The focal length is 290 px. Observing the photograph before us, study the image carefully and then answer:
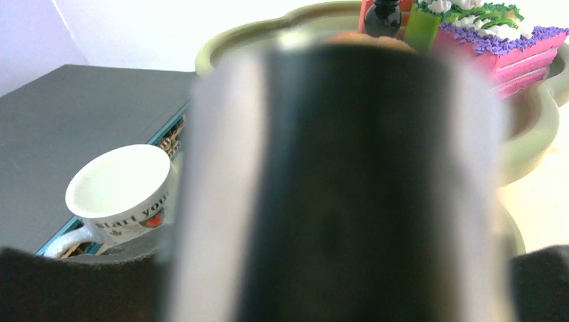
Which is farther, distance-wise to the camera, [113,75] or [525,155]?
[113,75]

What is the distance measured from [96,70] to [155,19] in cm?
12.4

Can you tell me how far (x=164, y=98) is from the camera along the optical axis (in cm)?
37.3

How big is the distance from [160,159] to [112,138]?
0.14 meters

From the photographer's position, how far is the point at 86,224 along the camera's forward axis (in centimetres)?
18.4

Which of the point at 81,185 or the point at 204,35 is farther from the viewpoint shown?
the point at 204,35

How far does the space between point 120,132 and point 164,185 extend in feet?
0.57

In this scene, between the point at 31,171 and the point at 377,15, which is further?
the point at 31,171

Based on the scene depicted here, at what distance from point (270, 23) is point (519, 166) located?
0.676ft

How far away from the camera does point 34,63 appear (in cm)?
49.4

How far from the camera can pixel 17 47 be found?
1.538 feet

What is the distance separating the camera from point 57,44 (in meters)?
0.52

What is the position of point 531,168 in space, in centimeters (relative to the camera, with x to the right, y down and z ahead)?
(9.5, 0.1, 11.4)

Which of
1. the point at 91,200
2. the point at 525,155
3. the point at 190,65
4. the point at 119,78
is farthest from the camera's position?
the point at 190,65

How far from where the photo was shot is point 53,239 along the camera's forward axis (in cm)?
22.0

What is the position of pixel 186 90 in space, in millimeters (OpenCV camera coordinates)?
(-138, -101, 387)

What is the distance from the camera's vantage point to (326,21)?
269mm

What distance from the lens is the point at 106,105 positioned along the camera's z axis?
0.37m

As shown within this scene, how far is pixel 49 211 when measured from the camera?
0.792ft

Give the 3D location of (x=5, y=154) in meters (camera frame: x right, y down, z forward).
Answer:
(-0.302, -0.012, 0.305)

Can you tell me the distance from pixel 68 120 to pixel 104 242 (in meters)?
0.23

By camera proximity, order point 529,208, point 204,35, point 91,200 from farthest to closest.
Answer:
point 204,35, point 529,208, point 91,200

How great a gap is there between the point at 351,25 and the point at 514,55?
15.7 cm
